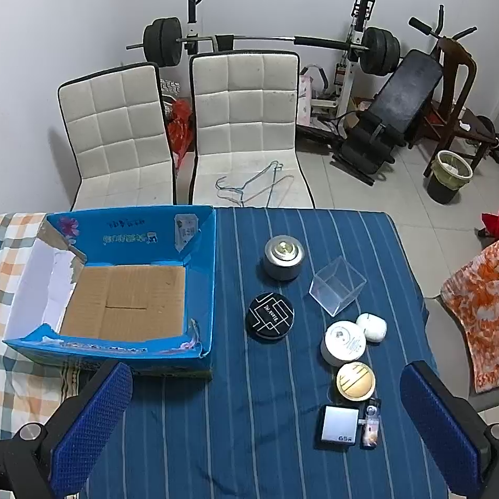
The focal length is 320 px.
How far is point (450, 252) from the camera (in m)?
1.56
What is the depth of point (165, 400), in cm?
43.1
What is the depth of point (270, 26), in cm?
159.5
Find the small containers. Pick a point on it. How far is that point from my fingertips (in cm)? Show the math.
Where the fingertips would meet: at (267, 360), depth: about 12.9 cm
Small containers: at (344, 343), depth: about 47.3 cm
Ahead = object depth - fingertip depth = 47.3 - 12.9 = 34.4 cm
Right of the fingertips: about 12.0 cm
Down from the fingertips: about 7.3 cm
Total distance = sqrt(ahead^2 + right^2 + down^2) = sqrt(34.4^2 + 12.0^2 + 7.3^2) = 37.2 cm
